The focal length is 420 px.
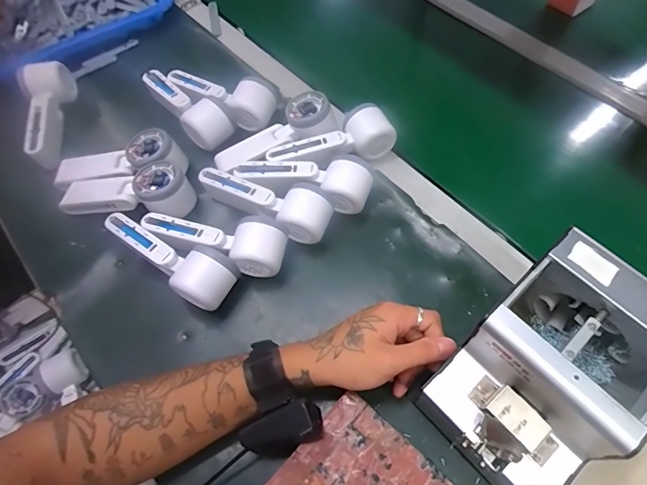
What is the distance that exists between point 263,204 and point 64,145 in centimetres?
32.2

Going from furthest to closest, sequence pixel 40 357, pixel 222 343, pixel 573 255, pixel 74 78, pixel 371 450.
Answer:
pixel 40 357, pixel 74 78, pixel 222 343, pixel 371 450, pixel 573 255

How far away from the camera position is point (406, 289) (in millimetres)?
485

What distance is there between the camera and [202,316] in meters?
0.481

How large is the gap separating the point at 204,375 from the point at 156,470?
0.091m

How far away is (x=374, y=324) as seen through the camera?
378 mm

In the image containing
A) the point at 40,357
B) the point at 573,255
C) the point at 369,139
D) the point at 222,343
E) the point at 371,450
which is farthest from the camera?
the point at 40,357

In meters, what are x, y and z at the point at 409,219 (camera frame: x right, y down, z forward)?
(0.108, -0.029, 0.513)

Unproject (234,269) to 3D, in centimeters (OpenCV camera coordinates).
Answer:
(-9.7, 3.0, 47.5)

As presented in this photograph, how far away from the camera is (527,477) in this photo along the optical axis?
37.2 centimetres

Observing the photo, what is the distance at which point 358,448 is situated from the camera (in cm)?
36.8

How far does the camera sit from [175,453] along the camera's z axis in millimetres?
383

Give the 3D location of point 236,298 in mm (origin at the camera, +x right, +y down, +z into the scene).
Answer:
(-98, 65, 489)

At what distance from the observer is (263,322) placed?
1.567 ft

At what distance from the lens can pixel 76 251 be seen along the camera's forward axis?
53.7cm

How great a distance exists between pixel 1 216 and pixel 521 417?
620mm

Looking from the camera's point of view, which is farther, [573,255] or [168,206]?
[168,206]

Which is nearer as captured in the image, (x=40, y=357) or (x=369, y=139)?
(x=369, y=139)

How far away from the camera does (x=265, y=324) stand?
0.477 metres

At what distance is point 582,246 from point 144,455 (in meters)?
0.403

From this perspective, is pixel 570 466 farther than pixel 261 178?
No

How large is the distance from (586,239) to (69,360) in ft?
2.404

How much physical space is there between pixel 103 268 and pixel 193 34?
1.446 ft
